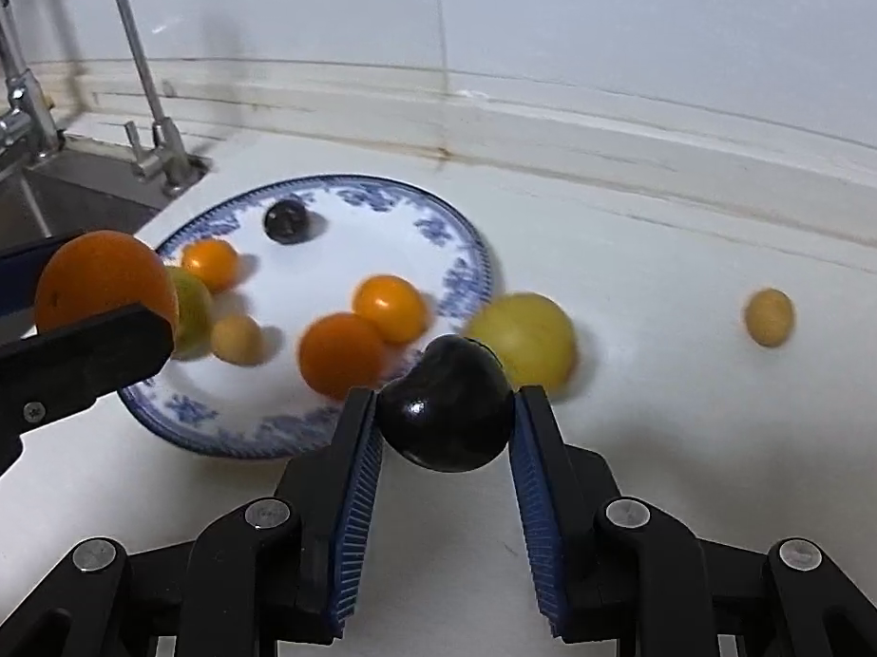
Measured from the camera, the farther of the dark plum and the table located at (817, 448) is the table.
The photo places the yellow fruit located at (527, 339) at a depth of 234 millimetres.
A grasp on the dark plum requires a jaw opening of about 27 millimetres.
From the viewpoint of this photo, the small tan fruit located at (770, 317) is 255 millimetres away.
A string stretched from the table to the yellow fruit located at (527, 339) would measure 146 millimetres.
